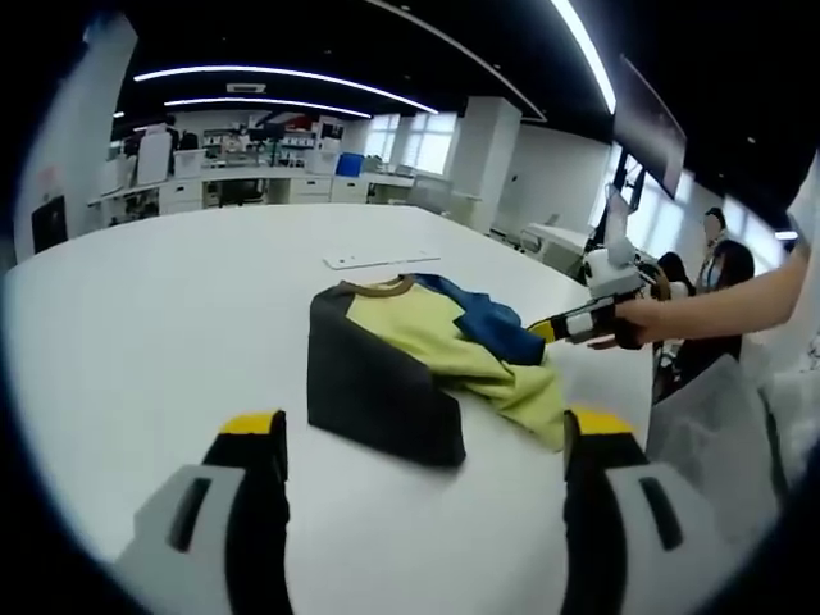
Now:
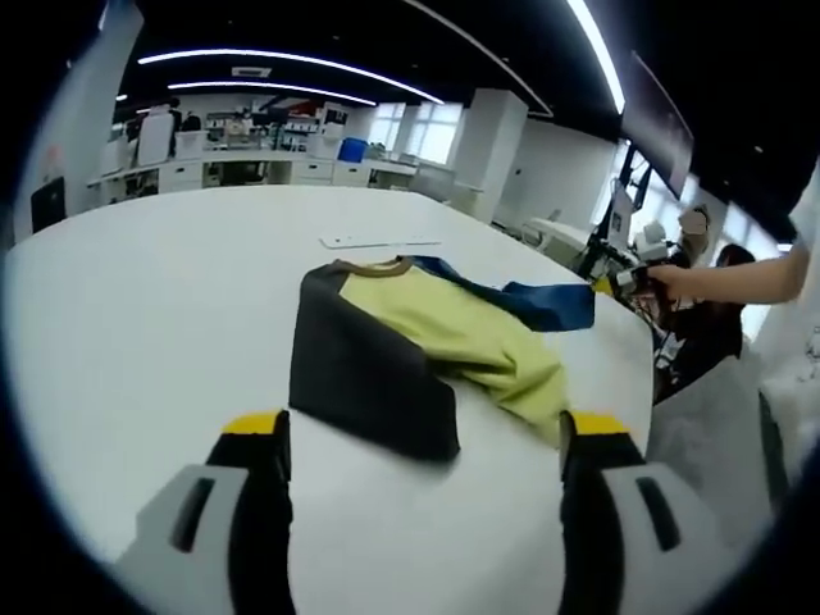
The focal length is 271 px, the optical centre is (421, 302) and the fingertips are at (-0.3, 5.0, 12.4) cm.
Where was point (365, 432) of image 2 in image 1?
[377, 443]
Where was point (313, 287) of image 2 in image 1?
[321, 310]
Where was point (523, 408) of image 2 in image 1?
[523, 416]
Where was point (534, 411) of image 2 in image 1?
[534, 419]
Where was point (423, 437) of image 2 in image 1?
[430, 446]
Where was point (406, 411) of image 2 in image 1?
[415, 424]
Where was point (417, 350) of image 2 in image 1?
[422, 367]
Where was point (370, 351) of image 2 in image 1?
[379, 371]
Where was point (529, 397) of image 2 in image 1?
[528, 406]
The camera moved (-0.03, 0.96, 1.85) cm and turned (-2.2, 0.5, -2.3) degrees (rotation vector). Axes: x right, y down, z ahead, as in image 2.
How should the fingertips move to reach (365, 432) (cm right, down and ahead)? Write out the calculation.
In image 1: (377, 443)
Lens distortion: too large to triangulate
Depth ≈ 18.9 cm
Right of the camera ≈ -4.4 cm
Down from the camera ≈ 10.0 cm
Offset = (right, down, depth) − fingertips = (-4.4, 10.0, 18.9) − (-0.3, 5.0, 12.4) = (-4.1, 5.0, 6.5) cm
If I closed now, would that point be between the fingertips? no
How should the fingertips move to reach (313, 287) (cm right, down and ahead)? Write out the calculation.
In image 1: (321, 310)
Lens distortion: small
With the camera's turn undone = (321, 310) rotated by (2.2, -0.5, 2.3) degrees = (318, 296)
Disparity in y = 296 − 287 = 9 px, too small to triangulate
Depth ≈ 32.4 cm
Right of the camera ≈ -13.8 cm
Down from the camera ≈ -1.9 cm
Offset = (right, down, depth) − fingertips = (-13.8, -1.9, 32.4) − (-0.3, 5.0, 12.4) = (-13.5, -6.9, 20.0) cm
If I closed now, would that point be between the fingertips? no
